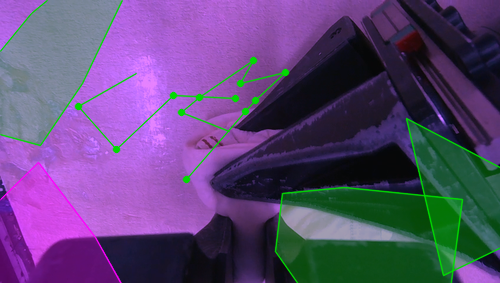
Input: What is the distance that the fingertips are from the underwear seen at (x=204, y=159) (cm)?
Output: 4.9
